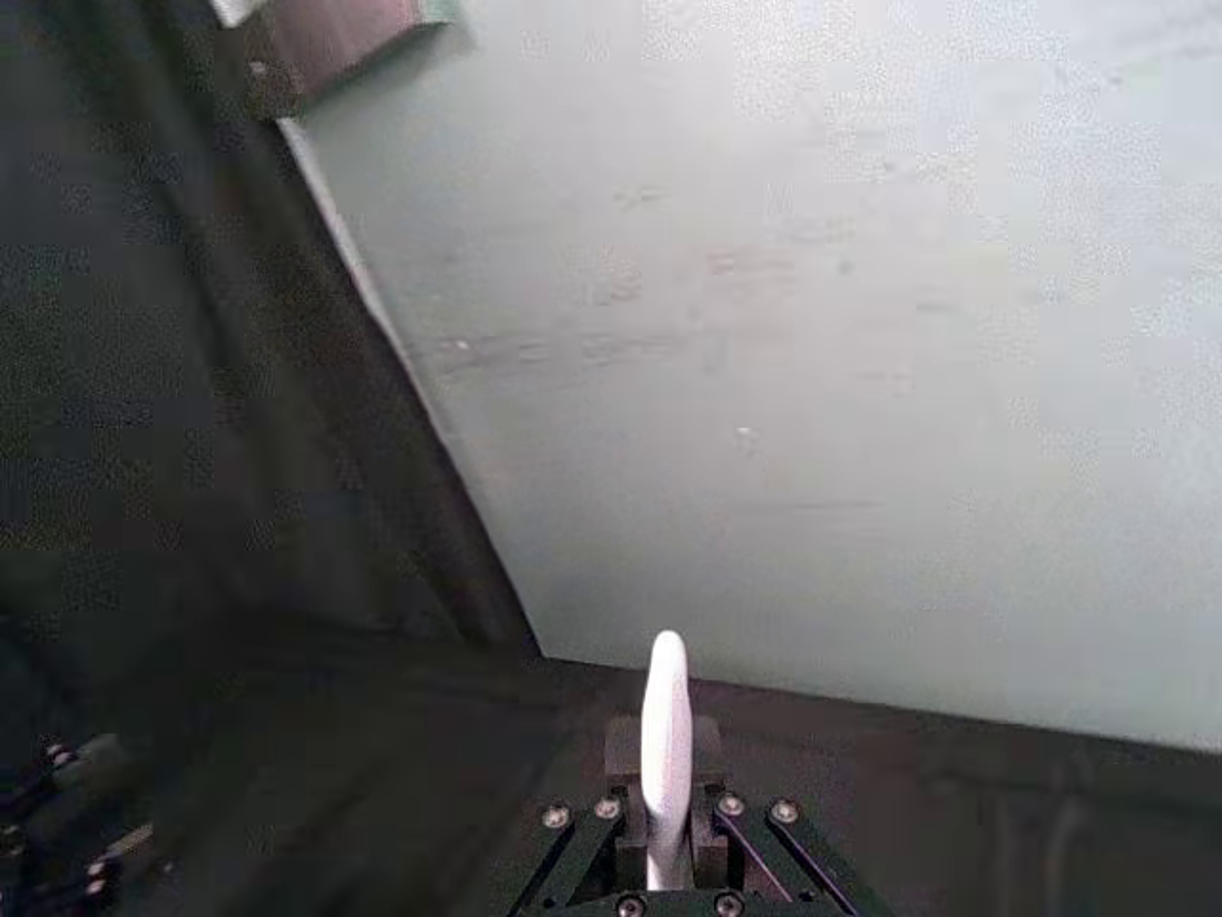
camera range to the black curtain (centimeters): 84.8
